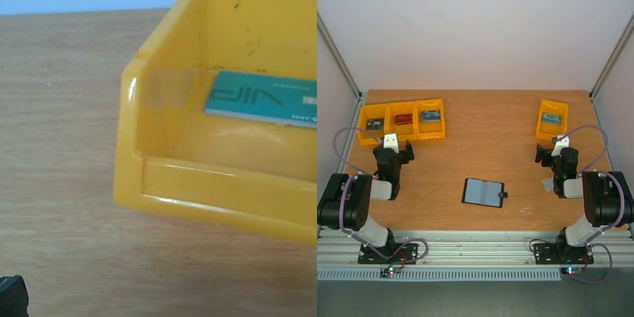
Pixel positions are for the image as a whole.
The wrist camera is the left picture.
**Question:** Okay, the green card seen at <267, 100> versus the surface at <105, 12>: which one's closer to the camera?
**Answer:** The green card seen at <267, 100>.

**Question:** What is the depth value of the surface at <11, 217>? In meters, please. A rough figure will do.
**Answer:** 0.21 m.

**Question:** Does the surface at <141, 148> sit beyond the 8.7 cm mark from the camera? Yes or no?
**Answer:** Yes.

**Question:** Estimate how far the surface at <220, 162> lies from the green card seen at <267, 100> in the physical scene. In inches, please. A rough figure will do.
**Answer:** 3 in.

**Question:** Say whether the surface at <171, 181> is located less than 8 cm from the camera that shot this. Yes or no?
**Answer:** No.

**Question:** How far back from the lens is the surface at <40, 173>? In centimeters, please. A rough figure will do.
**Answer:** 23 cm.

